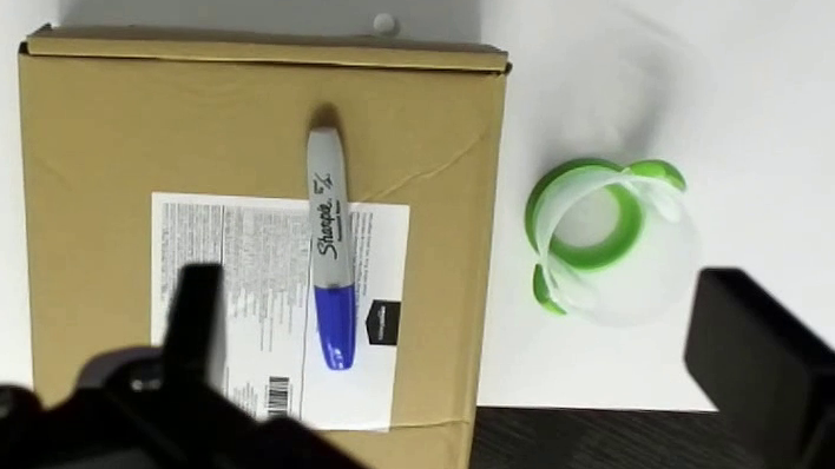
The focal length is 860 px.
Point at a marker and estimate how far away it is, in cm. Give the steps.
Pixel: (331, 266)
Edge pixels: (322, 127), (339, 369)
Apparent size = √((339 - 322)² + (369 - 127)²) = 243 px
True size ≈ 13.4 cm
Depth = focal length · true size / apparent size = 860 · 13.4 / 243 = 47.4 cm
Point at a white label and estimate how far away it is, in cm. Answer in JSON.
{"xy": [237, 231], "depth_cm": 46.7}
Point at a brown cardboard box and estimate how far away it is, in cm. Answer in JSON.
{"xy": [158, 111], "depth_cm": 44.8}
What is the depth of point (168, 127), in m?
0.450
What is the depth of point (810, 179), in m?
0.550
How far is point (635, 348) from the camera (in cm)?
58.4
